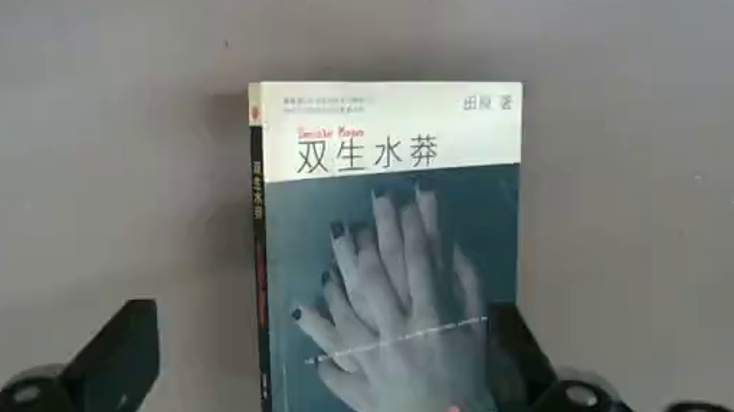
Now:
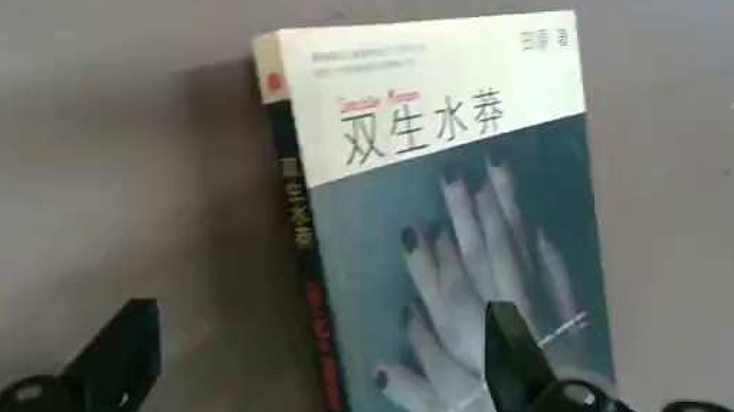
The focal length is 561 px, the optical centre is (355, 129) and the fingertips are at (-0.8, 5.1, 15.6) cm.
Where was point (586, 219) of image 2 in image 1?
[507, 246]
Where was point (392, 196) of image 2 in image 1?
[329, 198]
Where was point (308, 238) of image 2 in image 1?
[261, 213]
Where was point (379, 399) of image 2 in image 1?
[292, 326]
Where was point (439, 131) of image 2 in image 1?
[377, 160]
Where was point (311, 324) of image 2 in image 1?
[256, 269]
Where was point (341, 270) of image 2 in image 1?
[281, 238]
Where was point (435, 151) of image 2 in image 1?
[370, 173]
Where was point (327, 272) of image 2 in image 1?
[268, 237]
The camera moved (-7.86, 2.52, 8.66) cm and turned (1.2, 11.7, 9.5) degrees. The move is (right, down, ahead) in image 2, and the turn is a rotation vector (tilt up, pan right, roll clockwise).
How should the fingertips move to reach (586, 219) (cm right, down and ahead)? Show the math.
Same point in image 1: (507, 246)
Lens distortion: small
Corrected for the turn = (507, 246) rotated by (-1.2, -11.7, -9.5) degrees = (407, 237)
Parallax in x = 407 - 586 = -179 px
Pixels from centre = 407 - 355 = 52 px
Depth = (focal length * move right - pixels from centre * move ahead) / parallax = (561 * (-7.86) - 52 * 8.66) / (-179) = (-4409.46 - 450.32) / (-179) = -4859.78 / (-179) = 27.1 cm
Right of the camera = (x - centre x) * depth / focal length = (586 - 355) * 27.1 / 561 = 11.2 cm
Down from the camera = (y - centre y) * depth / focal length = (219 - 129) * 27.1 / 561 = 4.3 cm
From the fingertips = (right, down, depth) - fingertips = (11.2, 4.3, 27.1) - (-0.8, 5.1, 15.6) = (12.0, -0.8, 11.5) cm
Between the fingers? no
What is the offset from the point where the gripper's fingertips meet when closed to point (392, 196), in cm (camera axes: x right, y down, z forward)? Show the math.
Same point in image 1: (329, 198)
Lens distortion: small
Corrected for the turn = (329, 198) rotated by (-1.2, -11.7, -9.5) degrees = (225, 225)
Parallax in x = 225 - 392 = -167 px
Pixels from centre = 225 - 355 = -130 px
Depth = (focal length * move right - pixels from centre * move ahead) / parallax = (561 * (-7.86) - (-130) * 8.66) / (-167) = (-4409.46 - (-1125.8)) / (-167) = -3283.66 / (-167) = 19.7 cm
Right of the camera = (x - centre x) * depth / focal length = (392 - 355) * 19.7 / 561 = 1.3 cm
Down from the camera = (y - centre y) * depth / focal length = (196 - 129) * 19.7 / 561 = 2.4 cm
From the fingertips = (right, down, depth) - fingertips = (1.3, 2.4, 19.7) - (-0.8, 5.1, 15.6) = (2.1, -2.7, 4.1) cm
Between the fingers? no
